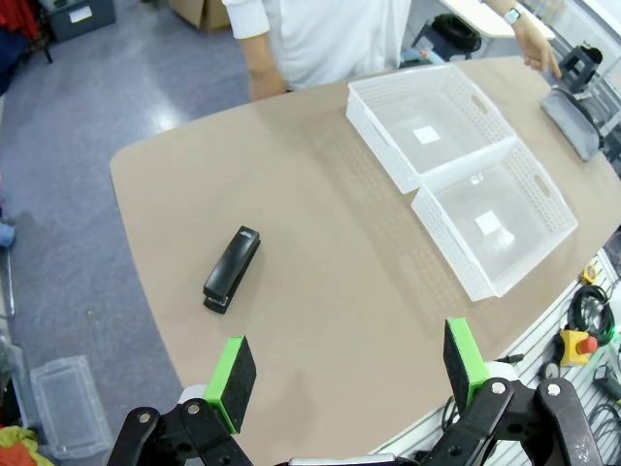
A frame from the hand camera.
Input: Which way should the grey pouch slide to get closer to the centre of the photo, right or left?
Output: Left.
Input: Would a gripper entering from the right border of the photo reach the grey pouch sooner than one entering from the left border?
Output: Yes.
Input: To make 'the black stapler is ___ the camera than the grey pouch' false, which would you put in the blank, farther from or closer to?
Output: Farther from.
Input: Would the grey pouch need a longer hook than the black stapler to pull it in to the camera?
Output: Yes.
